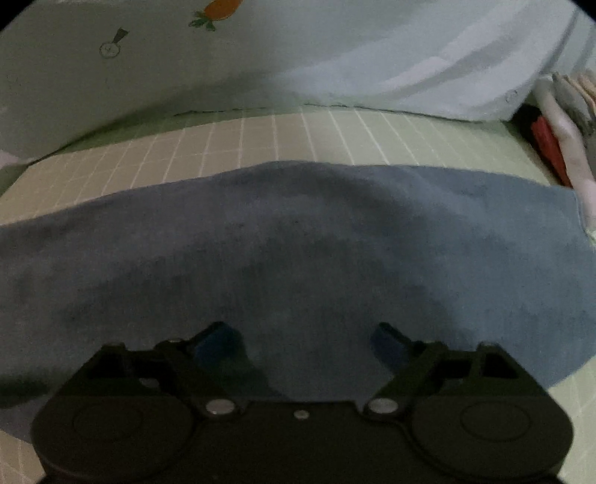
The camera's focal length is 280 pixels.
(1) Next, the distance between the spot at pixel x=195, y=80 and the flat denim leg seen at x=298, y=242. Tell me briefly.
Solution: Around 0.260 m, point to point.
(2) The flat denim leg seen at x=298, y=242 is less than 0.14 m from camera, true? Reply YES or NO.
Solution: NO
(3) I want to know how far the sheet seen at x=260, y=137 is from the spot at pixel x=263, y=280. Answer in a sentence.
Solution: That's roughly 0.205 m.
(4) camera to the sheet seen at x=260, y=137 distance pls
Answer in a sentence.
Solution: It's 0.302 m away.
